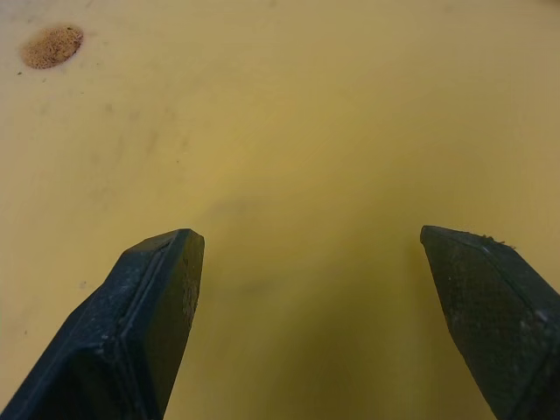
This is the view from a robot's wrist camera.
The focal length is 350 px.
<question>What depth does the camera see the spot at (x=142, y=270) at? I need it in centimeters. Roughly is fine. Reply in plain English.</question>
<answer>That's 7 centimeters.</answer>
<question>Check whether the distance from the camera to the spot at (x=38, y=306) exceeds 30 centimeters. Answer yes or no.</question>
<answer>no</answer>
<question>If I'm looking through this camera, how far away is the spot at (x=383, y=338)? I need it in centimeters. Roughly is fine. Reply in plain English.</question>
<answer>Roughly 9 centimeters from the viewpoint.</answer>
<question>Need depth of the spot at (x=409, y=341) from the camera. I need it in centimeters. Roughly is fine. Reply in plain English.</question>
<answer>The depth is 9 centimeters.</answer>
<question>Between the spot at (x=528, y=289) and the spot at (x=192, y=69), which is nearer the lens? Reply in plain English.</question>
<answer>The closer one is the spot at (x=528, y=289).</answer>
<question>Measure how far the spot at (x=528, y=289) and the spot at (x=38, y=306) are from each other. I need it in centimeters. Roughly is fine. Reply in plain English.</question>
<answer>Just about 16 centimeters.</answer>
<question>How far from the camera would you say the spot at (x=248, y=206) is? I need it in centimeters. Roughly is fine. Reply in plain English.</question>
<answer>13 centimeters or so.</answer>
